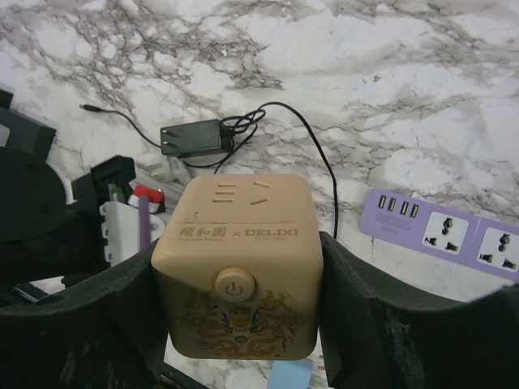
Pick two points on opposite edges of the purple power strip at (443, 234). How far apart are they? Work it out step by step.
Physical size: about 4.8 cm
Opposite edges: (437, 256), (451, 208)
Size in pixels = sqrt((451 - 437)^2 + (256 - 208)^2) = 50 px
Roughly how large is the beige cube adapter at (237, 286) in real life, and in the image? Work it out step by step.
Physical size: about 7.4 cm
Opposite edges: (237, 175), (237, 358)
Size in pixels = 358 - 175 = 183 px
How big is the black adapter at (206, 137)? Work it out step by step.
Physical size: about 8.5 cm
Opposite edges: (161, 143), (233, 134)
Size in pixels = sqrt((233 - 161)^2 + (143 - 134)^2) = 73 px
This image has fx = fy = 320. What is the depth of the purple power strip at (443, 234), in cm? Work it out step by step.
Depth = focal length * physical size / size in pixels = 320 * 4.8 / 50 = 30.7 cm
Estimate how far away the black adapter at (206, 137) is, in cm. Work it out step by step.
Depth = focal length * physical size / size in pixels = 320 * 8.5 / 73 = 37.3 cm
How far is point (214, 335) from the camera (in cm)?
11.3
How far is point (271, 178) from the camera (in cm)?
14.0
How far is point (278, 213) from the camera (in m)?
0.12
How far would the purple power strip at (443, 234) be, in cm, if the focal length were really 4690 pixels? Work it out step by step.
Depth = focal length * physical size / size in pixels = 4690 * 4.8 / 50 = 450.2 cm
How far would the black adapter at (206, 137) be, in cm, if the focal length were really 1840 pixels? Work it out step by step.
Depth = focal length * physical size / size in pixels = 1840 * 8.5 / 73 = 214.2 cm
